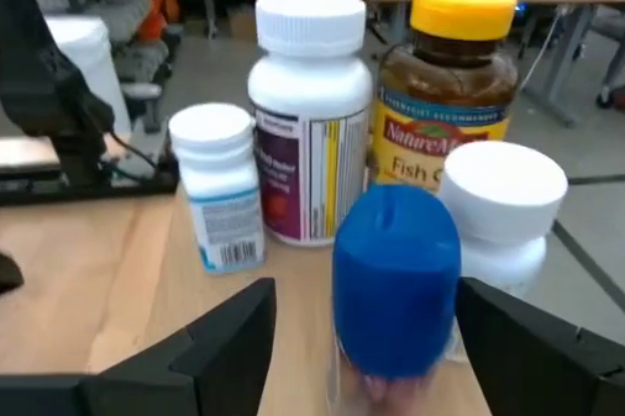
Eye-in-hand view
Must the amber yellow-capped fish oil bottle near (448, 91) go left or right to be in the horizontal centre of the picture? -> left
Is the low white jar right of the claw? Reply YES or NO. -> YES
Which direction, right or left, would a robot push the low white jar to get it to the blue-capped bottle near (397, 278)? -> left
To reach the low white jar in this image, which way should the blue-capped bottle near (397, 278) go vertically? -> up
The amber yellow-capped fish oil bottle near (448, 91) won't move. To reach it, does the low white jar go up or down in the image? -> up
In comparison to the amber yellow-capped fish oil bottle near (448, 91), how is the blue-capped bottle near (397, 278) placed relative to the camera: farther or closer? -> closer
